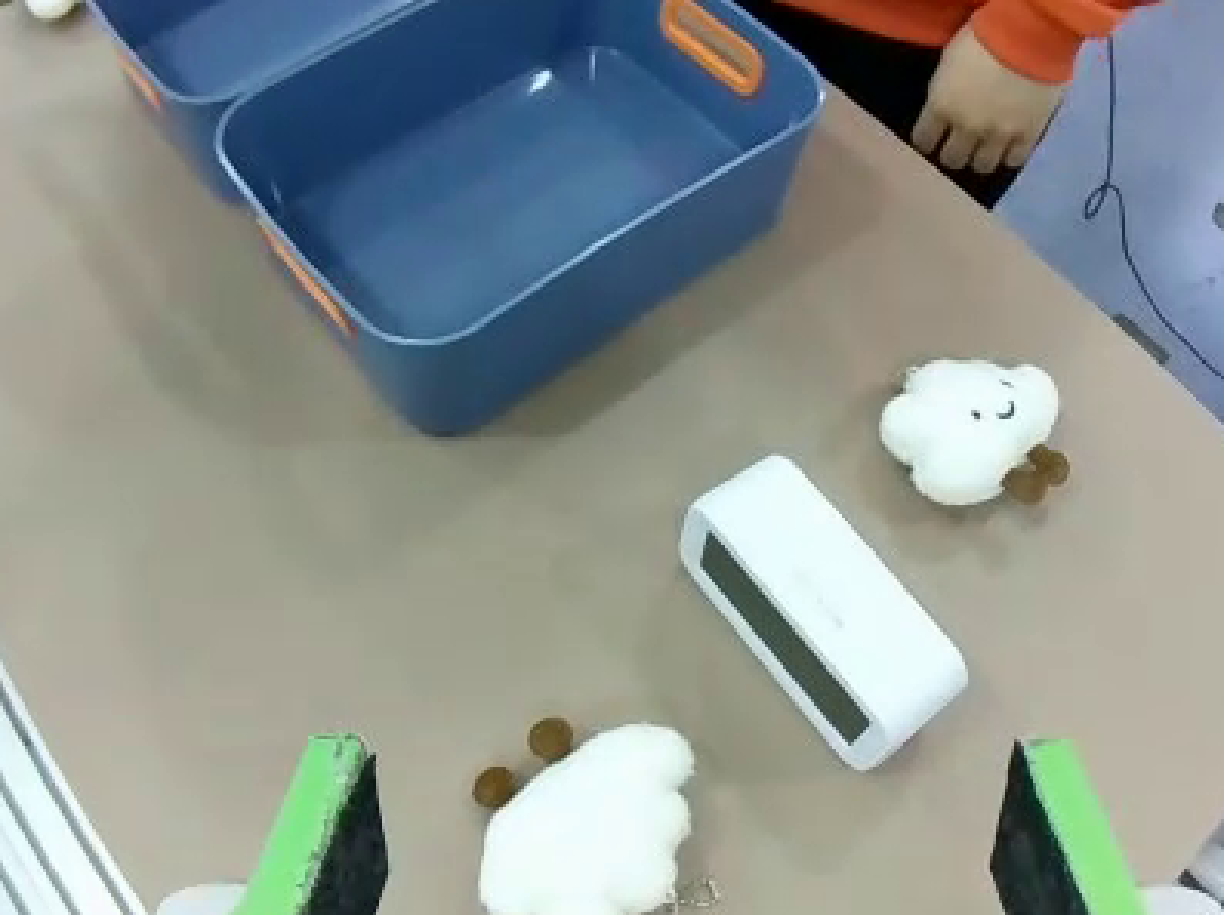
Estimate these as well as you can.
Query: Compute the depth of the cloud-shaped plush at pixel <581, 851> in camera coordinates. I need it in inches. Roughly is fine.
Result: 17
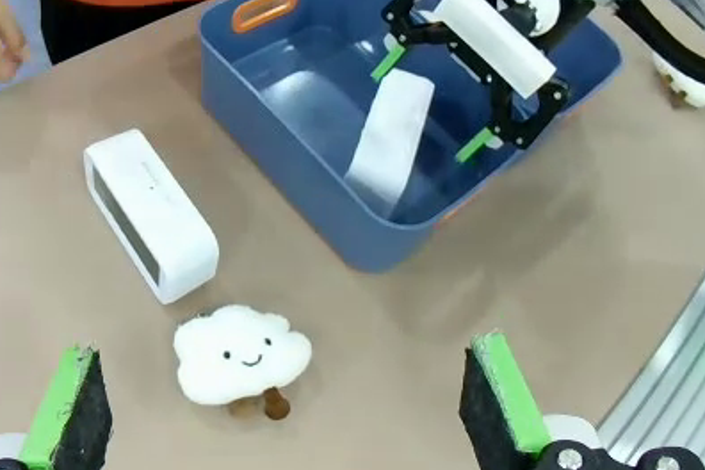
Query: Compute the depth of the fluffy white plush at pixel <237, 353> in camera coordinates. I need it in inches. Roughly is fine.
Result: 18
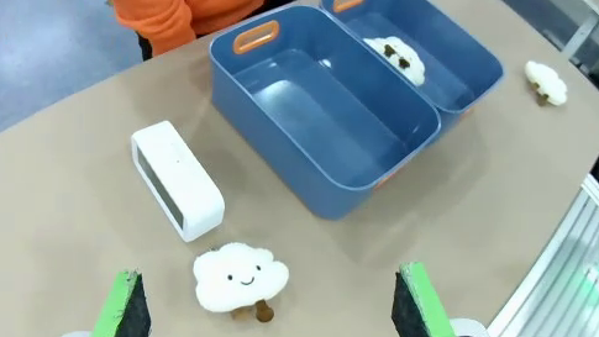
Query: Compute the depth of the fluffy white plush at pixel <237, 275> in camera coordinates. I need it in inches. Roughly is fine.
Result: 18
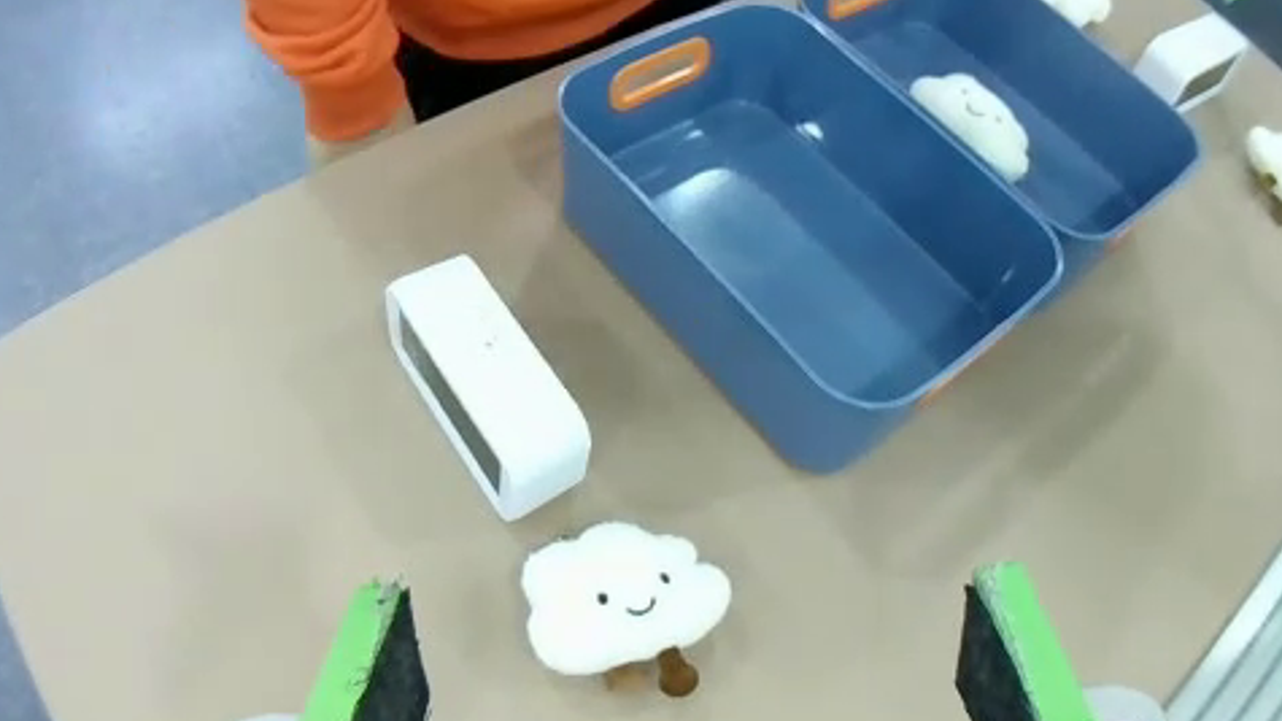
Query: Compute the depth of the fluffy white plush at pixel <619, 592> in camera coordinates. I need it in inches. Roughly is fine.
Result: 18
